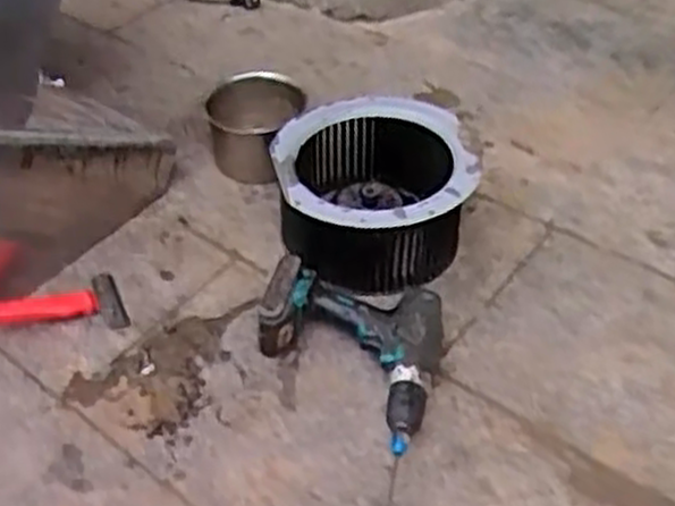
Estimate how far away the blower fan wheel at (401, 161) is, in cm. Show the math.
Edges: (276, 179), (481, 179)
Physical span ≈ 26.4 cm
Apparent span = 481 - 276 = 205 px
Focal length ≈ 900 px
Depth = focal length × physical span / apparent span = 900 × 26.4 / 205 = 115.9 cm
